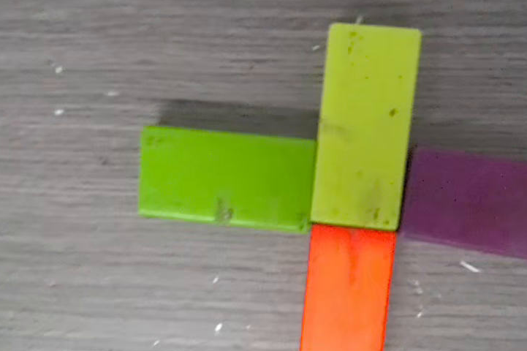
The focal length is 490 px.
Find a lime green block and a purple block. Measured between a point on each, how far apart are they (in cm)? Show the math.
Lime green block: at (371, 55), depth: about 15.5 cm
Purple block: at (488, 205), depth: about 15.8 cm
Gap in the image plane: about 5.8 cm
Depth gap = 15.8 - 15.5 = 0.3 cm
Straight-line distance = sqrt(gap in the image plane^2 + depth gap^2) = sqrt(5.8^2 + 0.3^2) = 5.8 cm
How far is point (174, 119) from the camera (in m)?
0.177
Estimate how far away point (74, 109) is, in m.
0.180
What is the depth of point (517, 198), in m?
0.157
